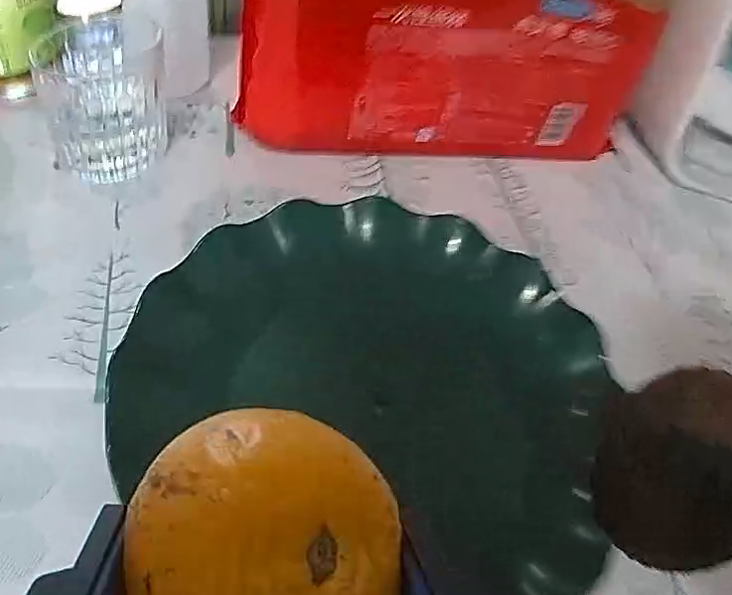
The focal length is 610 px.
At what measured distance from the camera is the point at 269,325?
298 mm

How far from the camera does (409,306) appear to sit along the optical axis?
0.32m

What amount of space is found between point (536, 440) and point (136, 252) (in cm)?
23.5

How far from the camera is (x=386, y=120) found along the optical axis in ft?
1.26

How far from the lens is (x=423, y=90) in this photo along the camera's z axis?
1.211ft

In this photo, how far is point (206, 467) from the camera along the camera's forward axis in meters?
0.09

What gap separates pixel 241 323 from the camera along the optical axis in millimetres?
293

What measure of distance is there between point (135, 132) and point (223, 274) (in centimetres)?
12.4

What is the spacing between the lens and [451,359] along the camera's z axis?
304 millimetres

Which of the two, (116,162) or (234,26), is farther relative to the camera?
(234,26)

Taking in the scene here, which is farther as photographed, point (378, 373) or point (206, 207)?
point (206, 207)

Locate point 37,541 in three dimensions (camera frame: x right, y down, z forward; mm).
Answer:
(-135, 102, 214)

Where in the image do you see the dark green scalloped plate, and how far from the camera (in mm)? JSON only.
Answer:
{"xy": [383, 329], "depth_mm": 308}

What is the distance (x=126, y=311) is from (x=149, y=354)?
0.166 ft

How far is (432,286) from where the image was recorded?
1.078 feet

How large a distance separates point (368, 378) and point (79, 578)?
212mm

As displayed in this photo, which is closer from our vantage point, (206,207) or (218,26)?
(206,207)

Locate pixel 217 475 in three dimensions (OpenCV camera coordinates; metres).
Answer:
(-0.022, 0.027, 0.087)

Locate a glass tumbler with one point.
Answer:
[103,111]

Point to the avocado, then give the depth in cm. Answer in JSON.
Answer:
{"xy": [646, 493], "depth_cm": 14.3}
